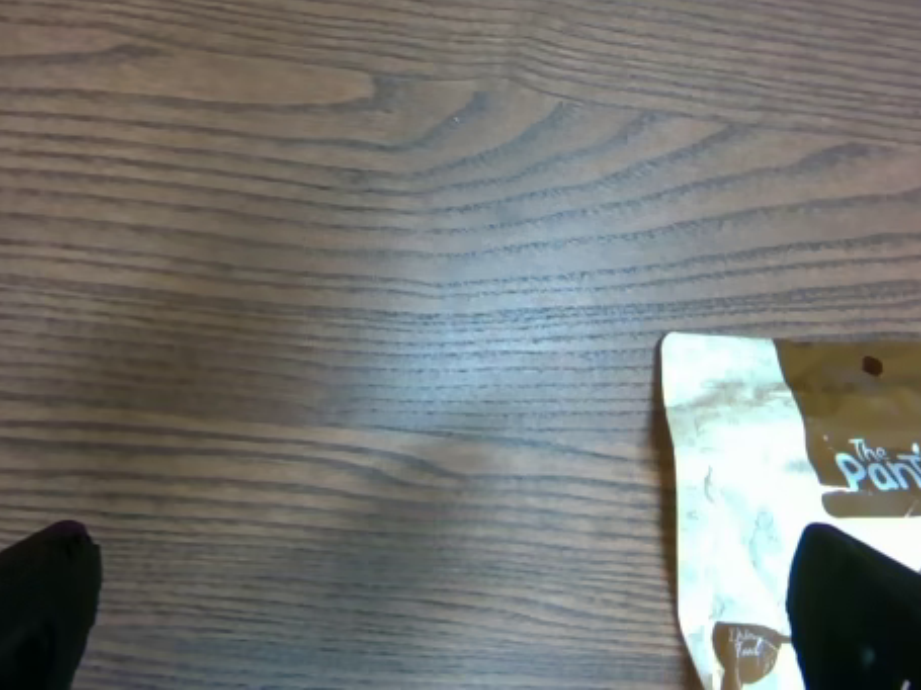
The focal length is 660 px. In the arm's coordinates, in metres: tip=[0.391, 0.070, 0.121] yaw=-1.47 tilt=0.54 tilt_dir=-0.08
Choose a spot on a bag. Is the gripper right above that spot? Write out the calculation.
Bag: pixel (903, 444)
Going straight down, the gripper lands at: (392, 455)
Error right in the picture ≈ 0.175 m
Error up in the picture ≈ 0.004 m
Picture right, in the arm's axes = (cos(yaw), sin(yaw)) = (cos(-1.47), sin(-1.47)) = (0.101, -0.995)
Picture up, in the arm's axes = (-sin(yaw), cos(yaw)) = (0.995, 0.101)
Move = error right × picture right + error up × picture up = 0.175 × (0.101, -0.995) + 0.004 × (0.995, 0.101) = (0.022, -0.174) m
Target = tip + move = (0.391, 0.070) + (0.022, -0.174) = (0.413, -0.104) m
Length of the move = √(0.022² + (-0.174)²) = 0.175 m
Lined up (within 0.02 m)? 0.175 ≥ 0.02, so no
